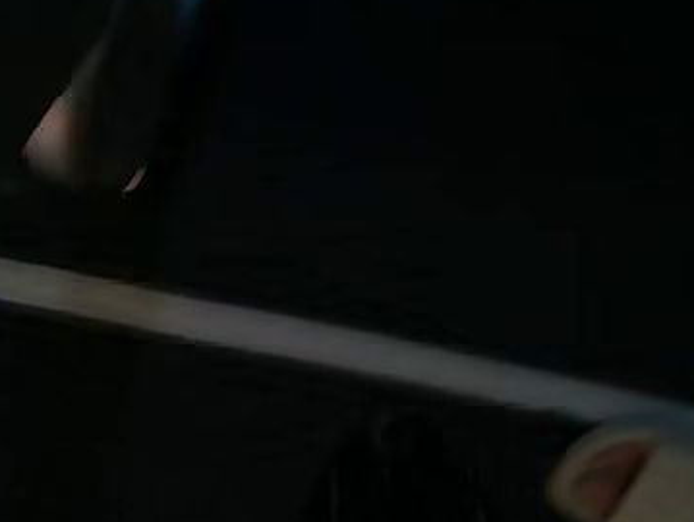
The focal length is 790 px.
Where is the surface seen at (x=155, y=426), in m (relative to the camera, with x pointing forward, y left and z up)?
(0.614, 0.152, -0.132)

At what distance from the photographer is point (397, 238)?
604 mm

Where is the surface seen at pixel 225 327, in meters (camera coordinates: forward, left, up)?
(0.604, 0.094, -0.052)

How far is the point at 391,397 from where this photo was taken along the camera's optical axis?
2.039ft

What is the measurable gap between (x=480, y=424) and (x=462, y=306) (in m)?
0.098

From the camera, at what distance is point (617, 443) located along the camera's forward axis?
633 millimetres

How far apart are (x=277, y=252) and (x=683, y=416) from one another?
14.34 inches

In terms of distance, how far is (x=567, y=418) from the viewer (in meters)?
0.638

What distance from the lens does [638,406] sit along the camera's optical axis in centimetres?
64.8

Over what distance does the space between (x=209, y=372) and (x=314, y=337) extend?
8.6cm

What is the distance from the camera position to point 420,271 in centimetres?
61.0

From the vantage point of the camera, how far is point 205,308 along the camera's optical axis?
1.966ft

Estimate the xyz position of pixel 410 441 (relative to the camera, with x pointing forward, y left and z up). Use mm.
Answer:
(95, -8, -22)

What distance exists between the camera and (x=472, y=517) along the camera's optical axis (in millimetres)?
85

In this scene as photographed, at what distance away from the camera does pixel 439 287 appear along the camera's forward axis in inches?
24.16

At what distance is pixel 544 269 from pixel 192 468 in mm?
321
